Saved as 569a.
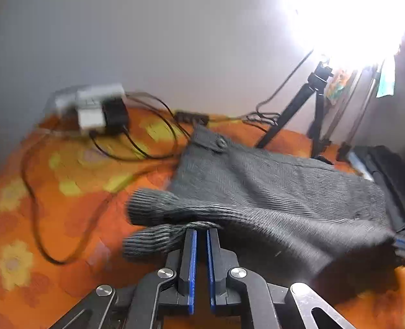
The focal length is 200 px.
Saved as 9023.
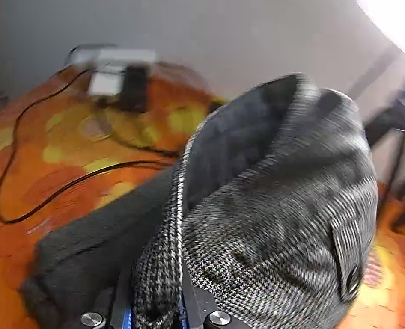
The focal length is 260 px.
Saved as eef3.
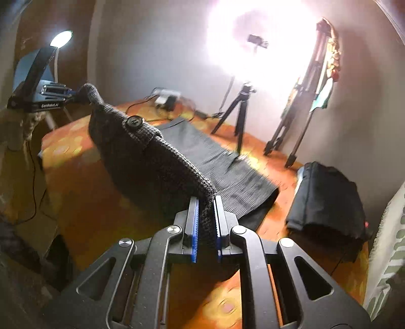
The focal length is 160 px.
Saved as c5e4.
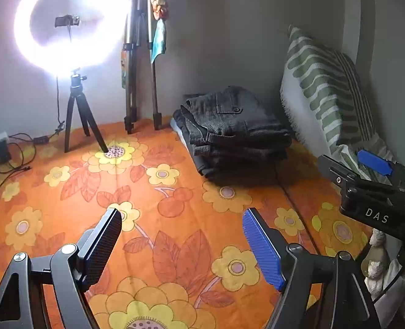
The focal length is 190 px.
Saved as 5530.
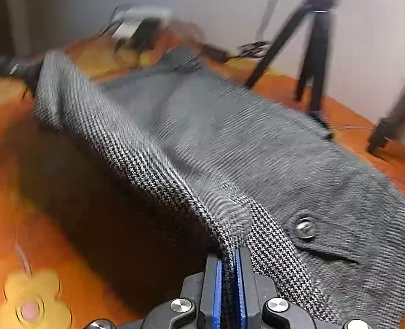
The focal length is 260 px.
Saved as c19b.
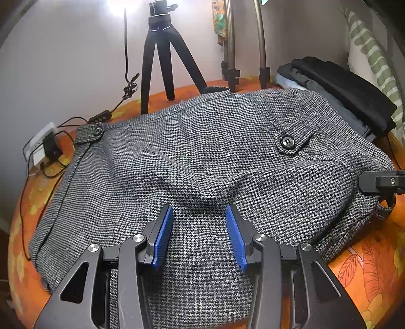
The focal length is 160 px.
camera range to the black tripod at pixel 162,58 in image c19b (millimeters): 194
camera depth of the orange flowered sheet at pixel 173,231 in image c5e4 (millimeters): 282
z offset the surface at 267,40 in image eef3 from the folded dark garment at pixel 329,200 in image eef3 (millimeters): 116
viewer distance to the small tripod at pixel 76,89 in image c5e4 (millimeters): 331
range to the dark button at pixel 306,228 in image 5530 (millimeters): 173
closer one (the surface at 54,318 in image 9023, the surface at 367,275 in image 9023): surface at 54,318 in image 9023
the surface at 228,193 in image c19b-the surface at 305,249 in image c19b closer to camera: surface at 305,249 in image c19b
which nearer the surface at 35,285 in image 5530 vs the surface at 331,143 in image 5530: surface at 35,285 in image 5530
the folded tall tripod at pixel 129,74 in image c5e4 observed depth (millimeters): 422
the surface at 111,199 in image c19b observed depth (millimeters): 136
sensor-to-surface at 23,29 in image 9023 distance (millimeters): 469
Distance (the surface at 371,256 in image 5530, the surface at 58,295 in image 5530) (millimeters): 227
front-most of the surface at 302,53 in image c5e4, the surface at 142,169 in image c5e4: surface at 142,169 in image c5e4
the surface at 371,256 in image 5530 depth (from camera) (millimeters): 153
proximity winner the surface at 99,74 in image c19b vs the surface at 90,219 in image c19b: surface at 90,219 in image c19b
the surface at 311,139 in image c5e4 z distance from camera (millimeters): 590
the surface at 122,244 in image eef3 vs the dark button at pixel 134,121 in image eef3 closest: surface at 122,244 in image eef3
